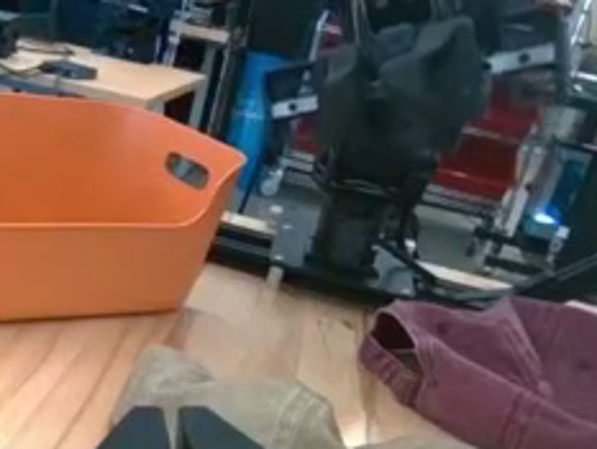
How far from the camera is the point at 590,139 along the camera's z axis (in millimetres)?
3951

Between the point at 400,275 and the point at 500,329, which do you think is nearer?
the point at 500,329

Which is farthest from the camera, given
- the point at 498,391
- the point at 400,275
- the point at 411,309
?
the point at 400,275

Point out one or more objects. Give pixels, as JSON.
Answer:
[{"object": "table", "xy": [324, 383]}]

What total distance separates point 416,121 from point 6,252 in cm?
26.6

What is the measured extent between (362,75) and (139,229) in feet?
0.56

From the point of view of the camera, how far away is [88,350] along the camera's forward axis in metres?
0.52

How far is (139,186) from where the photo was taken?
70.5 cm

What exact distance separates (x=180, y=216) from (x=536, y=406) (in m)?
0.30

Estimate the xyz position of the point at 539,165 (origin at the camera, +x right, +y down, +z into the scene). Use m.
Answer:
(1.014, -0.245, 4.022)

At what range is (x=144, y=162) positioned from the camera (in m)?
0.70

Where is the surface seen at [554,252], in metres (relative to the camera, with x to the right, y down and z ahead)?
(1.103, 0.140, 4.072)

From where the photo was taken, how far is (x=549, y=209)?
13.308 feet

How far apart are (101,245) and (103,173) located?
0.19 meters

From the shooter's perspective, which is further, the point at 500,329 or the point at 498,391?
the point at 500,329

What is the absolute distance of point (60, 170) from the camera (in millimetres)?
692

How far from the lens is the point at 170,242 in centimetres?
58.3

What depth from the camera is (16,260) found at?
1.640 feet
